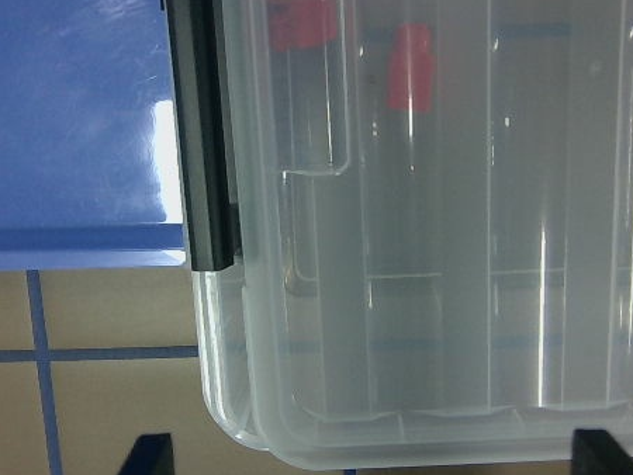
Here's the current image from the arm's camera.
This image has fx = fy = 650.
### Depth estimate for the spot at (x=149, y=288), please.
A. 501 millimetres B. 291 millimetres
A

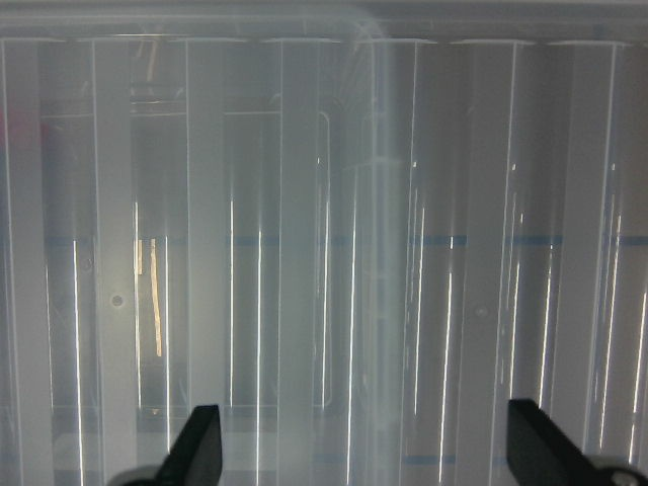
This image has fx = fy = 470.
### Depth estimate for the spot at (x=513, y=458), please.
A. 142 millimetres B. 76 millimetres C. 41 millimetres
A

